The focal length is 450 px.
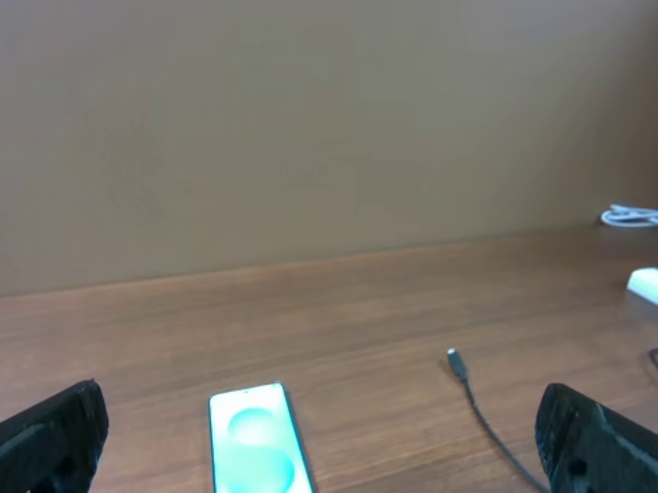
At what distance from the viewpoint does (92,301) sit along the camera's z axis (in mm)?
561

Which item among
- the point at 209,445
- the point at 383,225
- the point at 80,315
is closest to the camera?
the point at 209,445

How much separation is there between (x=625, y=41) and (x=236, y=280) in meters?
0.718

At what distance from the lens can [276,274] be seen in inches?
25.18

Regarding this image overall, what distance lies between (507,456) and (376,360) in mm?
153

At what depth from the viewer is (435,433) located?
1.239ft

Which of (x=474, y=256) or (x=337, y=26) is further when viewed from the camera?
(x=474, y=256)

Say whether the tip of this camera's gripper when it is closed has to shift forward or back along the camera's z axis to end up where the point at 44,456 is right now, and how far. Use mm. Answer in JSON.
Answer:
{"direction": "back", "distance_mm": 21}

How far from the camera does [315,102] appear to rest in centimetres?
59.3

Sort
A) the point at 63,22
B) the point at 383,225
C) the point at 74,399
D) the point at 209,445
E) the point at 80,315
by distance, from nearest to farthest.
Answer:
the point at 74,399
the point at 209,445
the point at 63,22
the point at 80,315
the point at 383,225

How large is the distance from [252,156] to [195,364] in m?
0.283

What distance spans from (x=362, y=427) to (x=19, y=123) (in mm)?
494

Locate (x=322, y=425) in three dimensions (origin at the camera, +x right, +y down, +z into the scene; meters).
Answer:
(-0.005, 0.155, 0.384)

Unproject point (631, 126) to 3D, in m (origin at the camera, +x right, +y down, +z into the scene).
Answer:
(0.537, -0.213, 0.782)

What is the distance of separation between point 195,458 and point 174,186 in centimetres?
35.0

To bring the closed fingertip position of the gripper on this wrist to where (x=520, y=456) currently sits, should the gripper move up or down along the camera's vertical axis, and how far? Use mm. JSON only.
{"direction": "down", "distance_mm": 136}

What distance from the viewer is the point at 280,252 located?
0.668m

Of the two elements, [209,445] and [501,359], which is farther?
[501,359]

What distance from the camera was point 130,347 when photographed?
47.8cm

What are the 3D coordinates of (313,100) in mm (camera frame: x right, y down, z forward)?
(-21, -194, 591)

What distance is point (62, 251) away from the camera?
569 millimetres

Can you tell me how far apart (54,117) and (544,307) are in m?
0.638

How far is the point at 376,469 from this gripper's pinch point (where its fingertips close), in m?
0.288

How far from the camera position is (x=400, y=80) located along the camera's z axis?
2.024 ft

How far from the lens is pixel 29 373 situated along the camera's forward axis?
1.432 feet

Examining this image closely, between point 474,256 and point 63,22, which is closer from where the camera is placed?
point 63,22

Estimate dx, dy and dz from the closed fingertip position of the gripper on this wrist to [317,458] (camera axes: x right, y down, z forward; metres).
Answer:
(-0.008, 0.135, 0.257)
